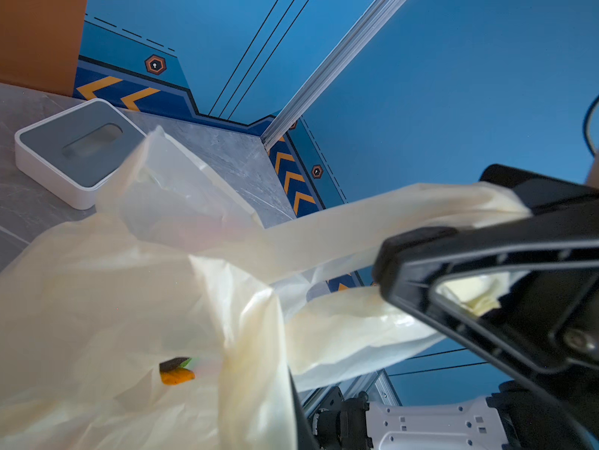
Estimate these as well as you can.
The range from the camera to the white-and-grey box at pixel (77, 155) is 37 cm.
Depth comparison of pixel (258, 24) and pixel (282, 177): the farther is pixel (282, 177).
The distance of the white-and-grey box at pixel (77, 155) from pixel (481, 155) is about 81 cm.
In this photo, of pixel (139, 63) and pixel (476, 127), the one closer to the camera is pixel (139, 63).
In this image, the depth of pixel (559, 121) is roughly 54 cm.
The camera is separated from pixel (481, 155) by 62 cm.
